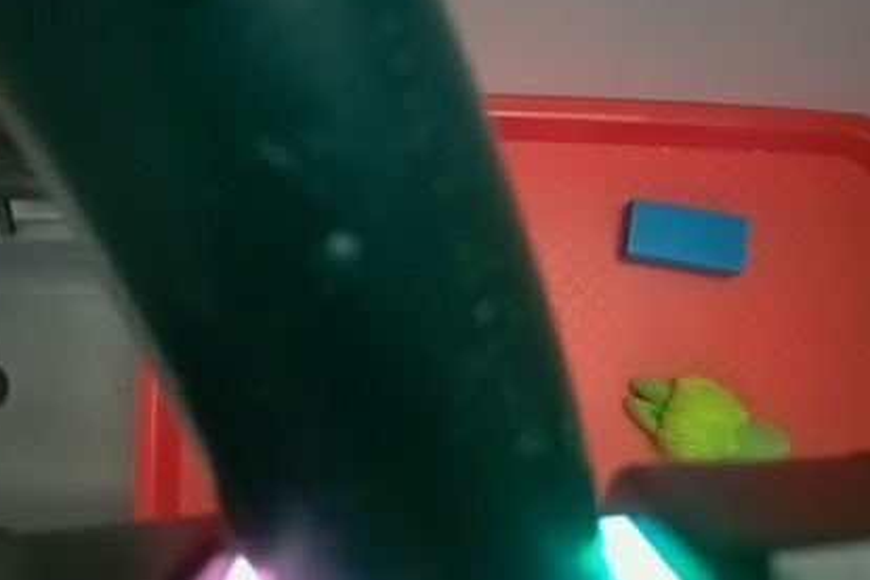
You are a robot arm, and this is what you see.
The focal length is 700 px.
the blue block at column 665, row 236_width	0.029 m.
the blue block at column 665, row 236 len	0.060 m.
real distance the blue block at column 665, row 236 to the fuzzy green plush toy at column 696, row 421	0.091 m.
